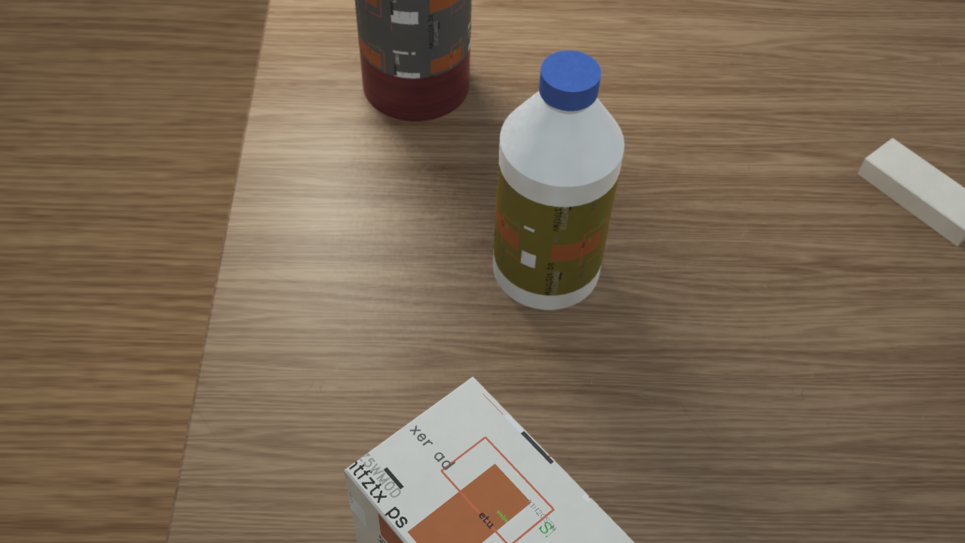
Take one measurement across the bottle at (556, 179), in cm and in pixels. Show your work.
Physical span ≈ 6.4 cm
Opposite edges: (498, 169), (615, 190)
Apparent span = √((615 − 498)² + (190 − 169)²) = 119 px
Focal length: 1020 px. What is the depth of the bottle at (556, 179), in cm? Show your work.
Distance = focal length × physical span ÷ apparent span = 1020 × 6.4 ÷ 119 = 54.9 cm
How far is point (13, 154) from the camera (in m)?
1.57
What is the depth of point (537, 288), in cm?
59.9
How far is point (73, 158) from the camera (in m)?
1.57
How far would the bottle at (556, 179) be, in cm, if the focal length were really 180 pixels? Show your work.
Distance = focal length × physical span ÷ apparent span = 180 × 6.4 ÷ 119 = 9.7 cm
